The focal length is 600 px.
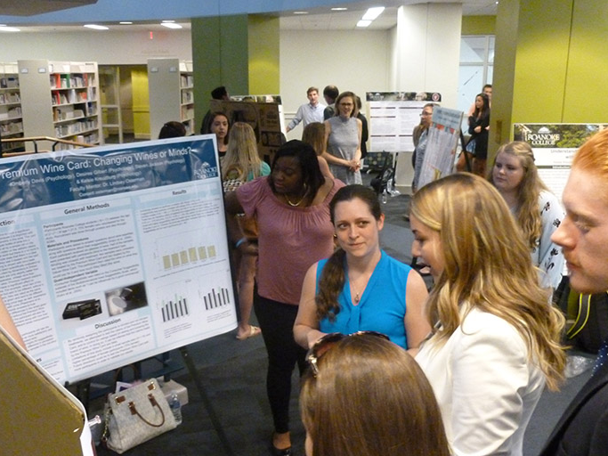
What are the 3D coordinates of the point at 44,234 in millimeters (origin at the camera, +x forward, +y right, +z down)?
(1987, -869, 22)

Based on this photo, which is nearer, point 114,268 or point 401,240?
point 114,268

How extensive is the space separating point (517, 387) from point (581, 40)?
4.70 metres

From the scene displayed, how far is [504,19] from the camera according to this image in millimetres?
5472

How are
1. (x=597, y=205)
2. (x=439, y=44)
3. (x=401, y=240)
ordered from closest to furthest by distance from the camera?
(x=597, y=205) → (x=401, y=240) → (x=439, y=44)

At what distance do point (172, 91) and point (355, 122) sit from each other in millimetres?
2900

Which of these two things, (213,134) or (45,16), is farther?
(45,16)

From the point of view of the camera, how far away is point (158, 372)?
3426mm

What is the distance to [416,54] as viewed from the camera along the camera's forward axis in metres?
9.61

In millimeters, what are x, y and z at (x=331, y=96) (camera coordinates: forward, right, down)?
(9209, 423, -2018)

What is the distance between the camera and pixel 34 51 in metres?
8.85

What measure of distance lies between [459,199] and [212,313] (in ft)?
4.46

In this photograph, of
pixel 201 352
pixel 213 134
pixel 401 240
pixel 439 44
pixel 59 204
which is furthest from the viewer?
pixel 439 44

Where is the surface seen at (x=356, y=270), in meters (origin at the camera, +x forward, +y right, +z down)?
(2.15, 0.19, 0.15)

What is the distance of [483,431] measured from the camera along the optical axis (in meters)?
1.27

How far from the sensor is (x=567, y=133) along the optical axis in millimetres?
4396

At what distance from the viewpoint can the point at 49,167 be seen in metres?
2.02

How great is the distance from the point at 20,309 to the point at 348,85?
45.1 ft

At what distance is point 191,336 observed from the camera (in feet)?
7.94

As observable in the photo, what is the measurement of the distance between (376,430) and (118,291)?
1.49 m

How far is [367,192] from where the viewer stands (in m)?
2.25

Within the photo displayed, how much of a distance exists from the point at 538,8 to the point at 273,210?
349 cm

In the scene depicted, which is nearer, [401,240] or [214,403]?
[214,403]
